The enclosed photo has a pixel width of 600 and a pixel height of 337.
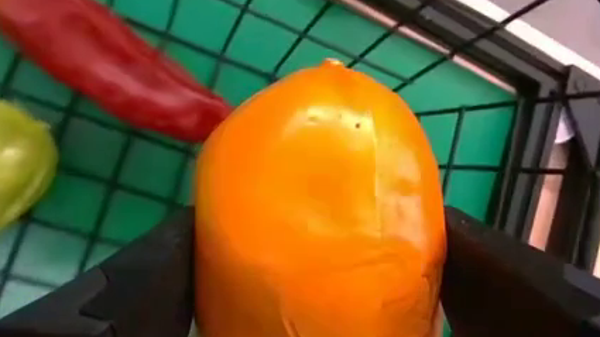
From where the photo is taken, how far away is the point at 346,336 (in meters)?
0.09

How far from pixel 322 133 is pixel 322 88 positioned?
11mm

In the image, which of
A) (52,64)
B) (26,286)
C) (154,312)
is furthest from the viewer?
(26,286)

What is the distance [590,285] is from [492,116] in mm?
241

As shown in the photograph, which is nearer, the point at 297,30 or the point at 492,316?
the point at 492,316

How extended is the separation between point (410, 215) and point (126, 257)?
52 mm

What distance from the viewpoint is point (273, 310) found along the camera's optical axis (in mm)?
85

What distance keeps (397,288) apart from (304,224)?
0.02 meters

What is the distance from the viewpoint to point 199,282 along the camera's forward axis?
0.10 metres

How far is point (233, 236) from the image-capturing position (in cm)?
8.7

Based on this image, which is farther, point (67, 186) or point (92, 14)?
point (67, 186)

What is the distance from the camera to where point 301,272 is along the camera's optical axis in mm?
84

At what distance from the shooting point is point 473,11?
0.28 metres

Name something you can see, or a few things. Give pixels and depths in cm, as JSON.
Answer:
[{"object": "red pepper", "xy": [75, 30], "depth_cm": 17.5}]

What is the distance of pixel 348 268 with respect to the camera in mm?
84

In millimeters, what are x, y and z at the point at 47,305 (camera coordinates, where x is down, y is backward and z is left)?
(19, -62, 35)

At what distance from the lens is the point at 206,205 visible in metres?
0.09

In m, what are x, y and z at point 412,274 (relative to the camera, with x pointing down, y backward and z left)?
(0.020, -0.087, -0.021)
